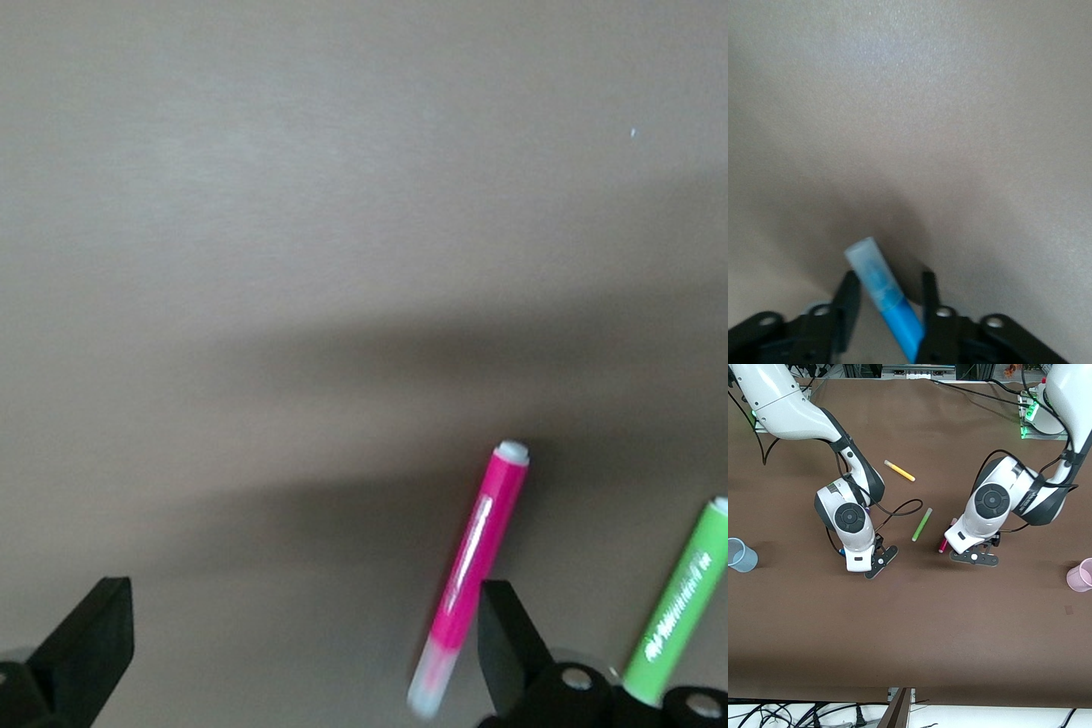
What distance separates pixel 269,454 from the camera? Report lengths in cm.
24.9 centimeters, roughly.
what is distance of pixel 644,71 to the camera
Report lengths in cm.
Roughly 22.2 centimeters.
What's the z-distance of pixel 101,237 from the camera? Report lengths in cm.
23.1 centimeters.
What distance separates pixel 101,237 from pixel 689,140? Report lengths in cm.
Roughly 23.1 centimeters in a straight line.
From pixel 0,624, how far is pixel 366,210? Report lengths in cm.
I'd say 25.0 centimeters.
